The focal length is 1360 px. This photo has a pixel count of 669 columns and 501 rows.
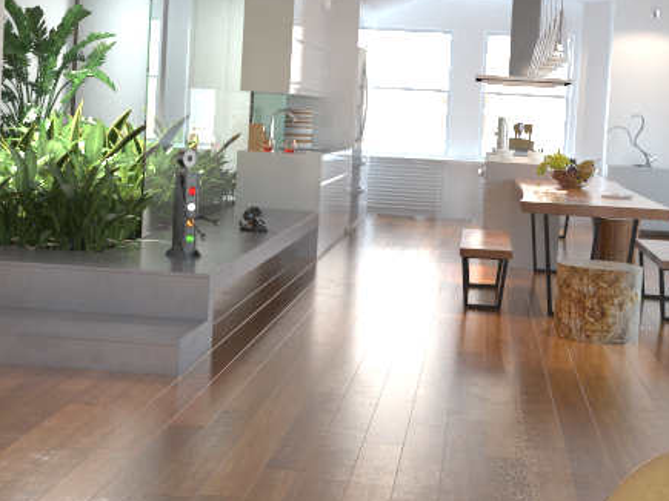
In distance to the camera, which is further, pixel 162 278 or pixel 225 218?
pixel 225 218

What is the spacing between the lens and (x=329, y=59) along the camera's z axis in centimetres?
1307

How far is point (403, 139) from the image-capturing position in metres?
15.8

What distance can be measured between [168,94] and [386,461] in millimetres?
4211

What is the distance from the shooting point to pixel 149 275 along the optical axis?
6.45 metres

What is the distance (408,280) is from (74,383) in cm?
432

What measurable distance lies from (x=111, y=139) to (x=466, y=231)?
2747 mm

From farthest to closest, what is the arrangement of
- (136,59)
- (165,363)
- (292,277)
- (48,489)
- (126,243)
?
(136,59) → (292,277) → (126,243) → (165,363) → (48,489)

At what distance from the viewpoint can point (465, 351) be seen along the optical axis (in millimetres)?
6860

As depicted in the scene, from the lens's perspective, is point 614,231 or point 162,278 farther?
point 614,231

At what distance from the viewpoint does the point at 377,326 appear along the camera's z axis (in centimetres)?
750

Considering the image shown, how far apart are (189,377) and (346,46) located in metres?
7.64

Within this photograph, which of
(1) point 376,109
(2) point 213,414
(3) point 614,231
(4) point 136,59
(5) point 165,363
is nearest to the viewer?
(2) point 213,414

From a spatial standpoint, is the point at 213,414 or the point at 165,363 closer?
the point at 213,414

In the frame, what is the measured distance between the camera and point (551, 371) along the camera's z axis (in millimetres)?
6438

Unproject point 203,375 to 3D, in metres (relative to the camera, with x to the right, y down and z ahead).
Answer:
(-0.56, 0.54, 5.91)

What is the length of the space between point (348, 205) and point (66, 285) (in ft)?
22.1

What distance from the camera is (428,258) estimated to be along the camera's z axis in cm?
1112

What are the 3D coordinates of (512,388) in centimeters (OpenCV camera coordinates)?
(78, 60, 599)

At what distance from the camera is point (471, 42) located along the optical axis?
15.5m

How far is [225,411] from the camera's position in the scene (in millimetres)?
5257

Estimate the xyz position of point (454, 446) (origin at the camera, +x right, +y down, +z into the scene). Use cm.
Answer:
(43, 70, 489)

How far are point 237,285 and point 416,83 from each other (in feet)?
24.0
